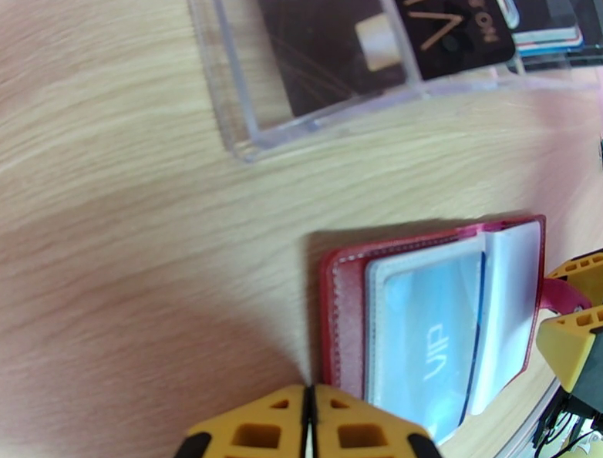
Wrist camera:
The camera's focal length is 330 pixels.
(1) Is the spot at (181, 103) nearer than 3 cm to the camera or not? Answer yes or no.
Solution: No.
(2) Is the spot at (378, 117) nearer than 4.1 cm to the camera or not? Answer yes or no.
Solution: No.
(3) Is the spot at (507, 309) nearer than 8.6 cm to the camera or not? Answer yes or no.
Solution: No.
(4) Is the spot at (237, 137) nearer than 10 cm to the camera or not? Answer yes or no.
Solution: Yes.
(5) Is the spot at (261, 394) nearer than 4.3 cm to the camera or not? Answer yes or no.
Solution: No.
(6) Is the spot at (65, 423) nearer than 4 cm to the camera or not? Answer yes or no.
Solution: No.
